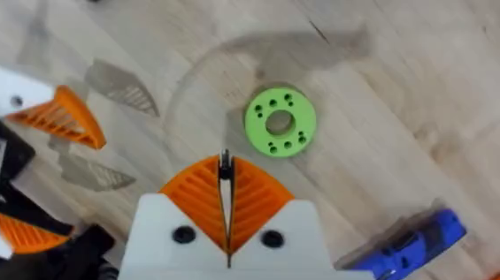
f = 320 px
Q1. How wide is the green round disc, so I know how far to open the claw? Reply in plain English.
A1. A grasp on the green round disc requires a jaw opening of about 8.8 centimeters.

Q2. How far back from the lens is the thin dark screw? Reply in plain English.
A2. The image puts the thin dark screw at a depth of 19.0 centimeters.

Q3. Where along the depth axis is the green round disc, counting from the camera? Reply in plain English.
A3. The green round disc appears at a camera distance of 42.1 centimeters.

